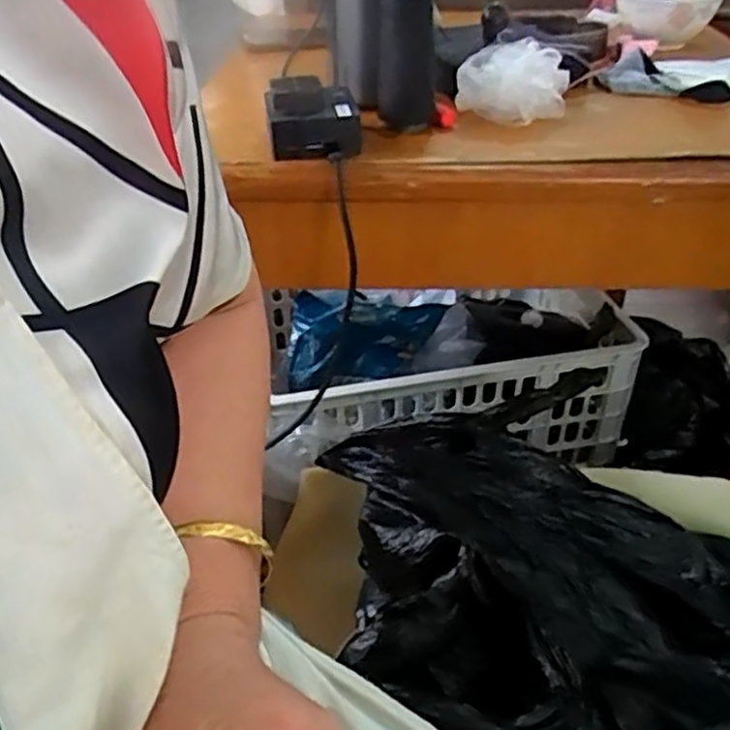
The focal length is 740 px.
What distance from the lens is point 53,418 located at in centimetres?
19.4

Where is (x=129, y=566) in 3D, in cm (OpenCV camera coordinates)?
(-7.4, 6.4, 23.3)

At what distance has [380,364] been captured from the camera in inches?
36.18

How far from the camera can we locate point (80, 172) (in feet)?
0.701

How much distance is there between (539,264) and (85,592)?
19.16 inches

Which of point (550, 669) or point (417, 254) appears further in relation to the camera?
point (417, 254)

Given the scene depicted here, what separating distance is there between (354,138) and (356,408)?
37.1cm

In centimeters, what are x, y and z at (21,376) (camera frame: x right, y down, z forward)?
(-8.6, 0.3, 18.4)

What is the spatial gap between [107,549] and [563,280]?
0.490 m

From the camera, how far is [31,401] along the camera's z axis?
0.188 meters

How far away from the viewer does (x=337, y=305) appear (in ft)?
2.918

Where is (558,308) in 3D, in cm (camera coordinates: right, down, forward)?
(28.8, -8.5, 110.1)

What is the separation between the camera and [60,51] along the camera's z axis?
0.206 m

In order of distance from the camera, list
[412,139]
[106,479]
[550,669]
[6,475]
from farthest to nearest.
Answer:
[412,139], [550,669], [106,479], [6,475]

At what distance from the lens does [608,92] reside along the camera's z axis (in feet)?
2.335

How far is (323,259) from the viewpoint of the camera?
0.600 meters

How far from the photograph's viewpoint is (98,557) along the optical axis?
217mm

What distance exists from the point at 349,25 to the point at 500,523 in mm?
479

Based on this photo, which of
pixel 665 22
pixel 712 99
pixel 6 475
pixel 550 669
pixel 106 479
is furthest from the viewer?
pixel 665 22

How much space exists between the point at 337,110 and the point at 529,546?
43.8 centimetres

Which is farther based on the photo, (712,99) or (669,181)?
(712,99)

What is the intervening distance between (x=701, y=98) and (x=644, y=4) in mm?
236
